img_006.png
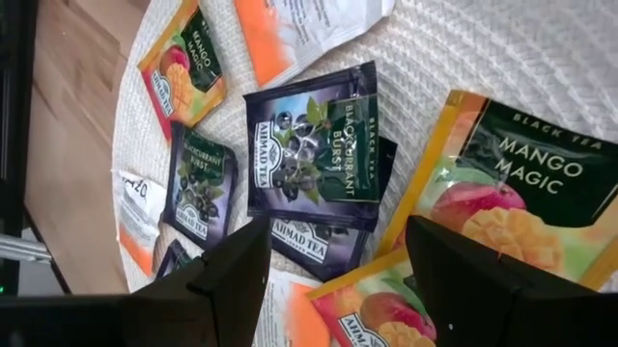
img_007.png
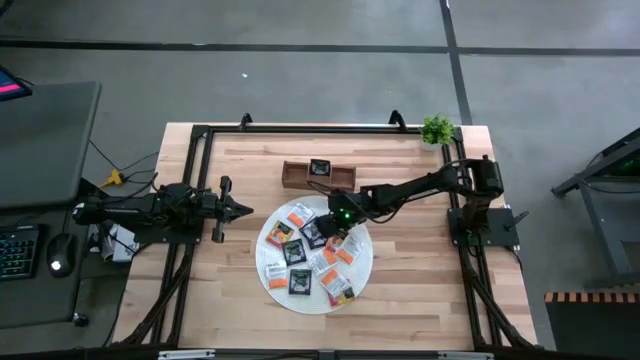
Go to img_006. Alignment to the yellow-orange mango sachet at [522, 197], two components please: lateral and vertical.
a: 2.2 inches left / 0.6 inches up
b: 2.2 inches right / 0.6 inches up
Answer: b: 2.2 inches right / 0.6 inches up
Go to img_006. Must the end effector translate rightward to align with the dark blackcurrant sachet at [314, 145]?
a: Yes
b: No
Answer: b: No
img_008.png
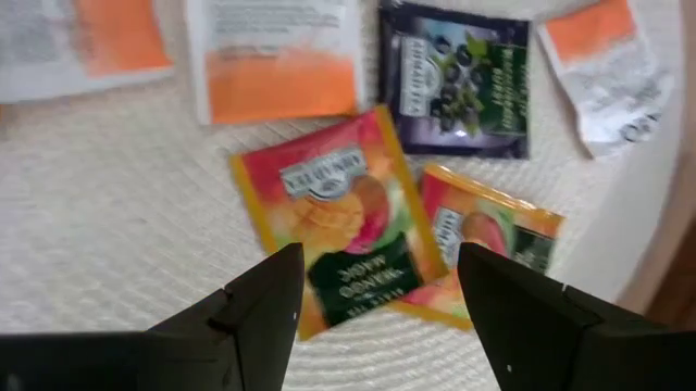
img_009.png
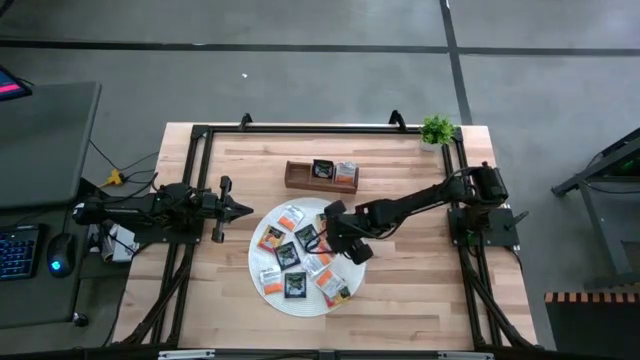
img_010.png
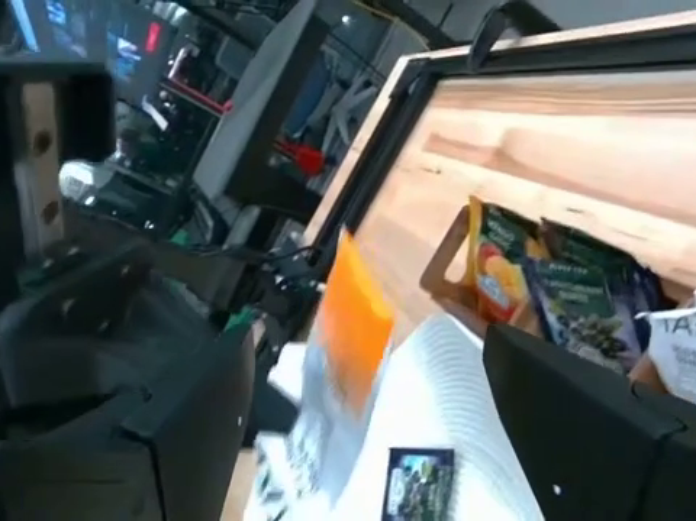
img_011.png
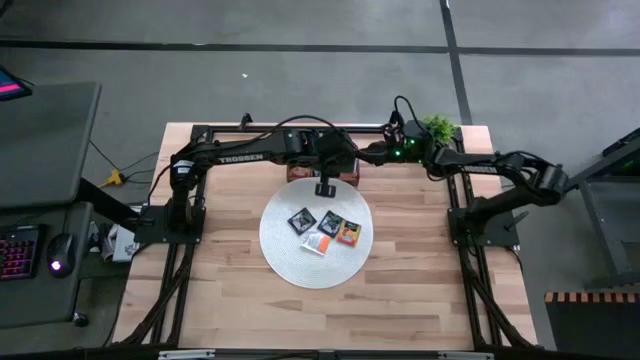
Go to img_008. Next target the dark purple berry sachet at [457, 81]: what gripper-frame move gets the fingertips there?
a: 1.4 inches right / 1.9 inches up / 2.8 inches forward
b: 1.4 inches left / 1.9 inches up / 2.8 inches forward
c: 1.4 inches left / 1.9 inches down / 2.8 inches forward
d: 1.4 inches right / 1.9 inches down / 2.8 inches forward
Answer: a: 1.4 inches right / 1.9 inches up / 2.8 inches forward
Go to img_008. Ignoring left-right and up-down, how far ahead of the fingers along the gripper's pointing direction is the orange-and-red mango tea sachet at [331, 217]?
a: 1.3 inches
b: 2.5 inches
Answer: a: 1.3 inches
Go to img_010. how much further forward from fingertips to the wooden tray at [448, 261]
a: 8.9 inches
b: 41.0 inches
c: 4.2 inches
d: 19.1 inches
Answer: a: 8.9 inches
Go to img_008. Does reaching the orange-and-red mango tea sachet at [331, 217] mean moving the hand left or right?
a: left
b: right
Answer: a: left
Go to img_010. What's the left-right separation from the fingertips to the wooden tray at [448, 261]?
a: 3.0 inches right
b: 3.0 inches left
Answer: a: 3.0 inches right
